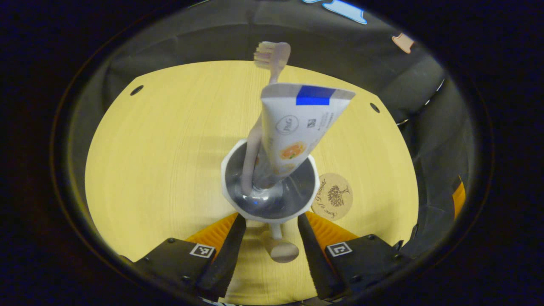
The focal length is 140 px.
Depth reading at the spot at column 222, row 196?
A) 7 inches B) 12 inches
A)
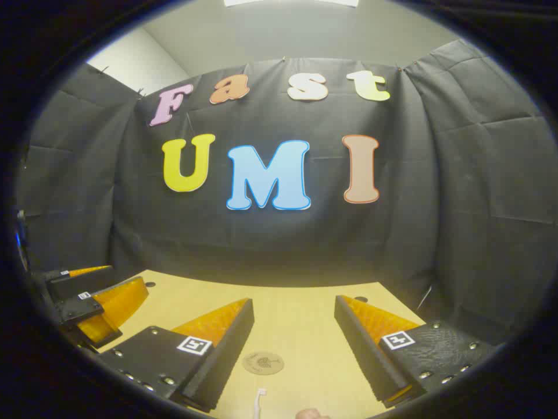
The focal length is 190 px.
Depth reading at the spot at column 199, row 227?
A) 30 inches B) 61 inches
A)
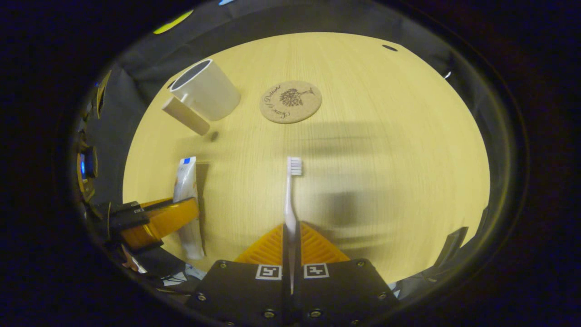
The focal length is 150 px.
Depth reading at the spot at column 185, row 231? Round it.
5 inches
